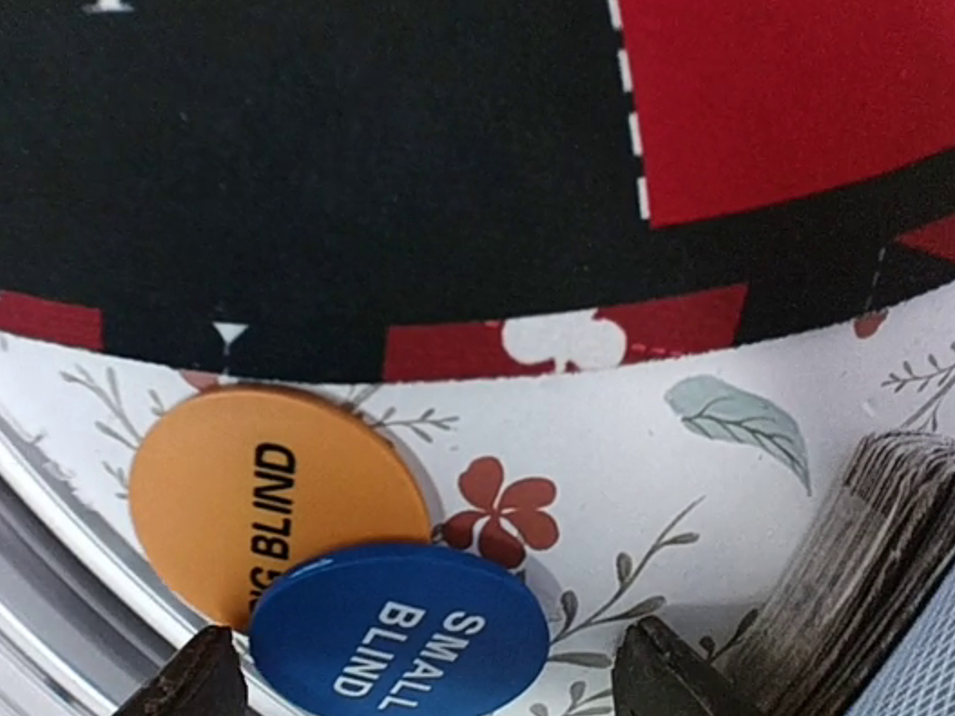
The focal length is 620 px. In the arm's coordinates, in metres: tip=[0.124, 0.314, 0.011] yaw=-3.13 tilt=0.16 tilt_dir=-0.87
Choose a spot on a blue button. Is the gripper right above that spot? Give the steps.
Blue button: pixel (388, 635)
Spot straight below the gripper: (429, 656)
Offset right in the image: about -0.006 m
Offset up in the image: about 0.007 m
Image right, in the arm's axes = (cos(yaw), sin(yaw)) = (cos(-3.13), sin(-3.13)) = (-1.000, -0.012)
Image up, in the arm's axes = (-sin(yaw), cos(yaw)) = (0.012, -1.000)
Move = offset right * image right + offset up * image up = -0.006 * (-1.000, -0.012) + 0.007 * (0.012, -1.000) = (0.006, -0.007) m
New position = tip + move = (0.124, 0.314) + (0.006, -0.007) = (0.130, 0.307) m
Length of the move = sqrt(0.006^2 + (-0.007)^2) = 0.009 m
Lined up (within 0.02 m)? 0.009 < 0.02, so yes
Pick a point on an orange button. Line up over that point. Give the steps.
Orange button: pixel (256, 481)
Spot straight below the gripper: (429, 656)
Offset right in the image: about -0.025 m
Offset up in the image: about 0.034 m
Image right, in the arm's axes = (cos(yaw), sin(yaw)) = (cos(-3.13), sin(-3.13)) = (-1.000, -0.012)
Image up, in the arm's axes = (-sin(yaw), cos(yaw)) = (0.012, -1.000)
Move = offset right * image right + offset up * image up = -0.025 * (-1.000, -0.012) + 0.034 * (0.012, -1.000) = (0.025, -0.034) m
New position = tip + move = (0.124, 0.314) + (0.025, -0.034) = (0.149, 0.280) m
Length of the move = sqrt(0.025^2 + (-0.034)^2) = 0.042 m
Lined up before moving (within 0.02 m)? 0.042 >= 0.02, so no
